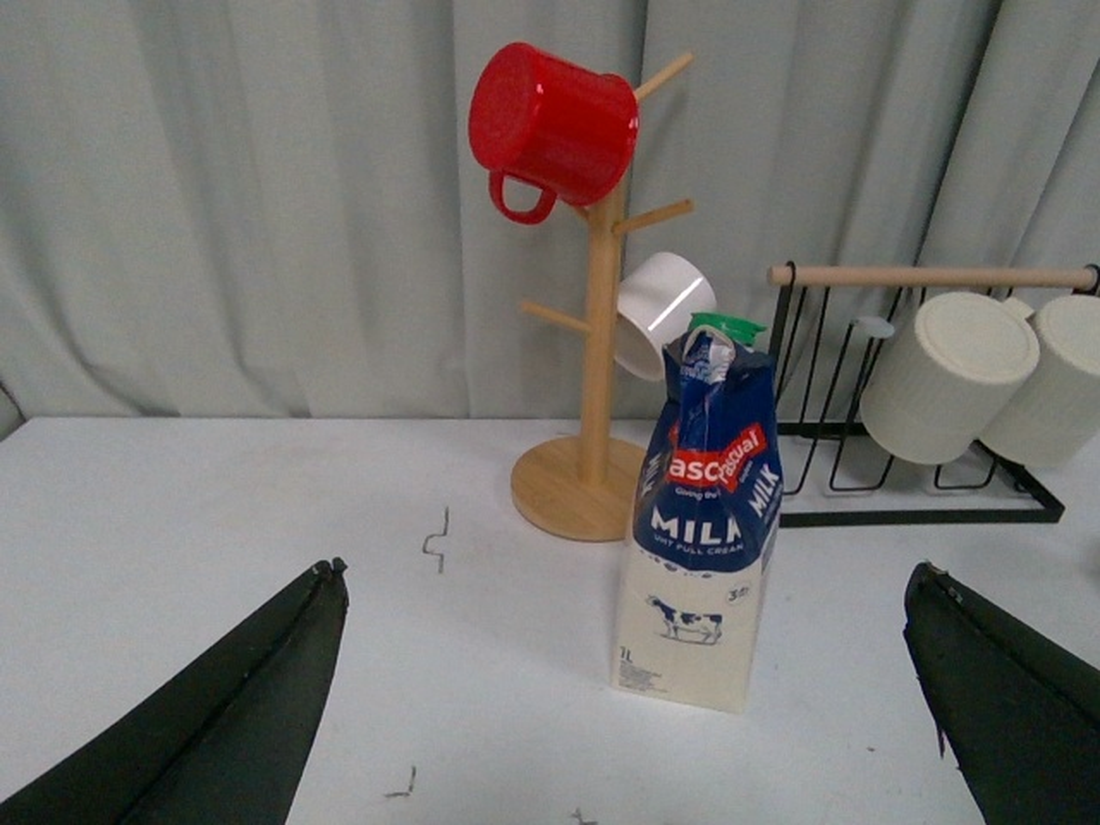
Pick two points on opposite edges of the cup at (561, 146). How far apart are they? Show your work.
Actual size ≈ 9.1 cm
Opposite edges: (469, 114), (625, 169)
Size in the image = √((625 − 469)² + (169 − 114)²) = 165 px
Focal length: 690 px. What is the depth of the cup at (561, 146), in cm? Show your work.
Distance = focal length × actual size / size in the image = 690 × 9.1 / 165 = 38.1 cm
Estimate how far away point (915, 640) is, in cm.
9.8
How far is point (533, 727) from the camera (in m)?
0.36
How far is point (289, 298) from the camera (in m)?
0.53
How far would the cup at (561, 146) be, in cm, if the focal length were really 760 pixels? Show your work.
Distance = focal length × actual size / size in the image = 760 × 9.1 / 165 = 41.9 cm
